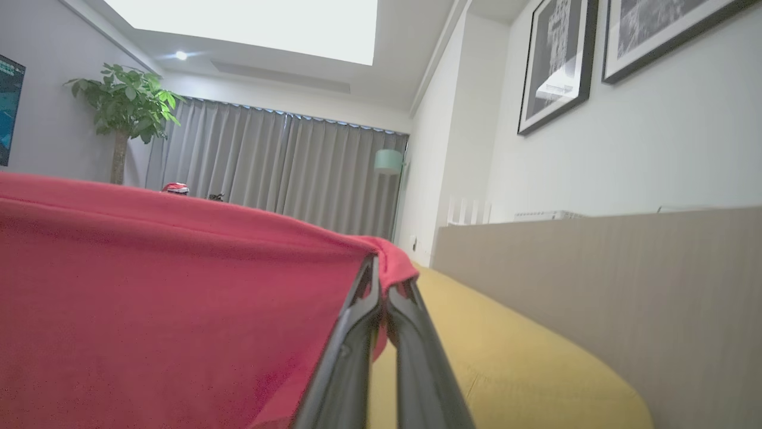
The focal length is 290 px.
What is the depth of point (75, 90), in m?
2.32
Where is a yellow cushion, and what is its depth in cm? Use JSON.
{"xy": [536, 383], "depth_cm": 33.8}
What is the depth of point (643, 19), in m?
0.76
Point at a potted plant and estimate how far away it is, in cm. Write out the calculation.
Position in the image: (133, 105)
Edges: (95, 132), (175, 94)
Span in the image = √((175 - 95)² + (132 - 94)²) = 89 px
Real span ≈ 77.7 cm
Distance = focal length · real span / span in the image = 290 · 77.7 / 89 = 253.2 cm
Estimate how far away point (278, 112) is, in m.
3.55
